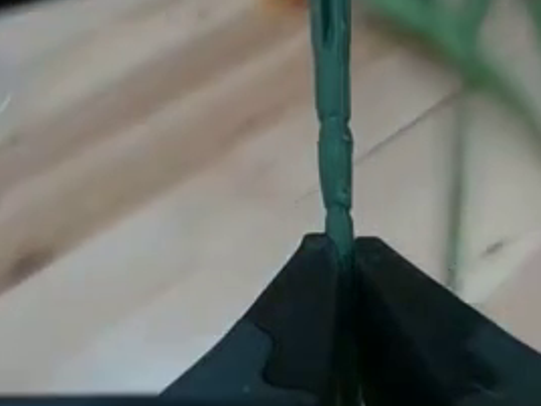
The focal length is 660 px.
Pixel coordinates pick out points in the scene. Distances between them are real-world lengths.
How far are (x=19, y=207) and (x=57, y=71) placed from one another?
9.1 cm

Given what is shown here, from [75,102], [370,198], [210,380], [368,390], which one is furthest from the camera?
[75,102]

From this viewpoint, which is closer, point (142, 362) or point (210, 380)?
point (210, 380)

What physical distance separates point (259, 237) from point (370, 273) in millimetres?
215

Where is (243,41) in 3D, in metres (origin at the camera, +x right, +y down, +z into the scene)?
(-0.016, -0.095, 0.378)

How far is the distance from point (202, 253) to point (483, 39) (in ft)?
0.674

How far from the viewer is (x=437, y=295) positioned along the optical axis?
83 millimetres

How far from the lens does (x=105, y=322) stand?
283mm

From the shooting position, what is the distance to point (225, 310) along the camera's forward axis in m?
0.285

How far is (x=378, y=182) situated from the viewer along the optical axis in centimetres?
31.9

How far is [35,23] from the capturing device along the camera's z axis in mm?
393

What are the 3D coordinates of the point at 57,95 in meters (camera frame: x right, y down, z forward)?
(-0.117, -0.059, 0.359)

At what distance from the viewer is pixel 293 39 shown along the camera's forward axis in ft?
1.239

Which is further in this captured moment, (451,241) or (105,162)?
(105,162)

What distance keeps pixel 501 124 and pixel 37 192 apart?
0.781 feet

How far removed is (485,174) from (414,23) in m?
0.104

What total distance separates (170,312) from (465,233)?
137mm

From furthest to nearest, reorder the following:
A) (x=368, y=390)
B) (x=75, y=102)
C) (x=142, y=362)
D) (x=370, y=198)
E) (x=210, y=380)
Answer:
(x=75, y=102) → (x=370, y=198) → (x=142, y=362) → (x=368, y=390) → (x=210, y=380)

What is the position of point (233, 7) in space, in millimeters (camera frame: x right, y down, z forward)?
(-23, -121, 396)

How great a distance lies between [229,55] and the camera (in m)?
0.372

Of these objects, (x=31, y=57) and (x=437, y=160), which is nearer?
(x=437, y=160)

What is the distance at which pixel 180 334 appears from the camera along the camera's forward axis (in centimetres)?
27.9

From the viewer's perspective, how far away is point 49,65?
1.221 ft
